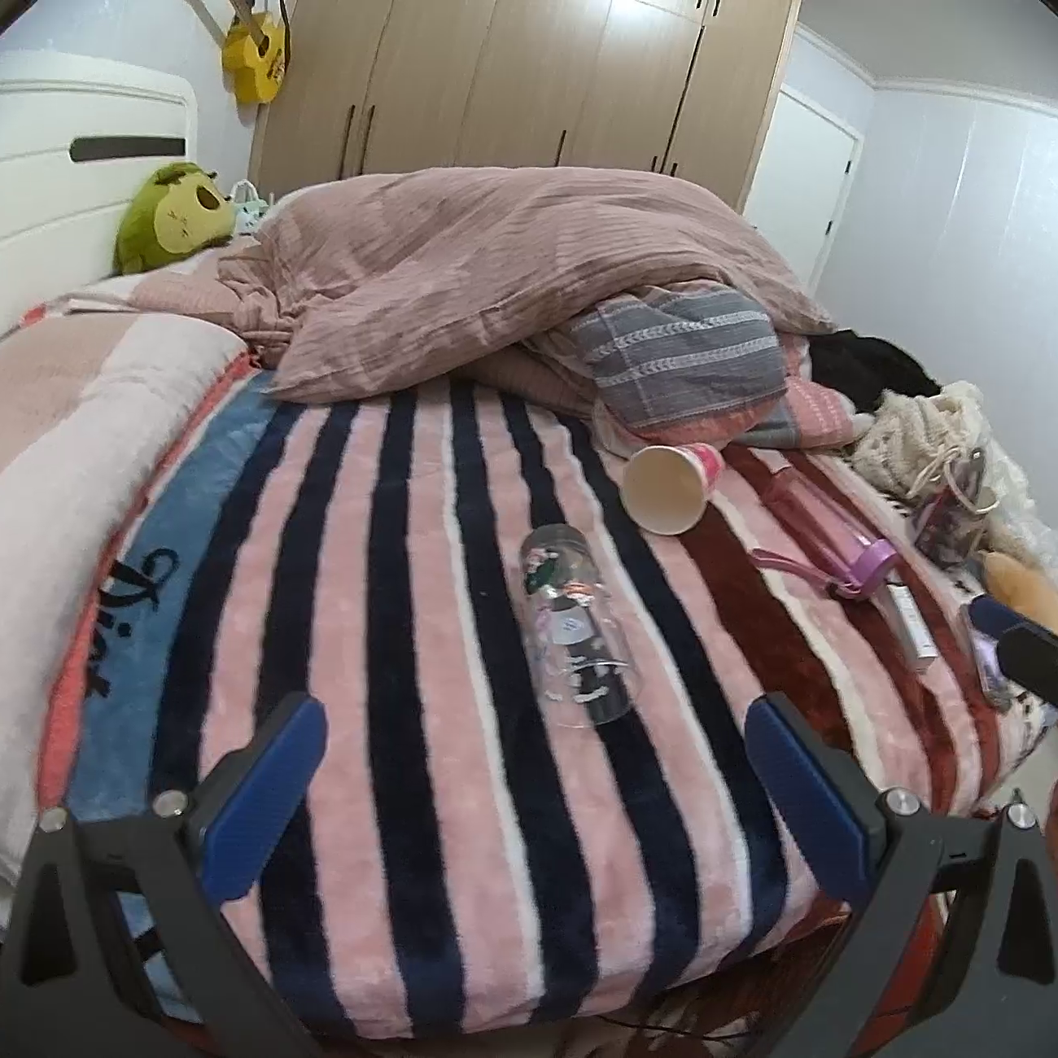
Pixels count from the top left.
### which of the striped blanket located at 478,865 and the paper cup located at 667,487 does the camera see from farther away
the paper cup

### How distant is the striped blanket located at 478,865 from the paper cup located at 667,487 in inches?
about 13.6 inches

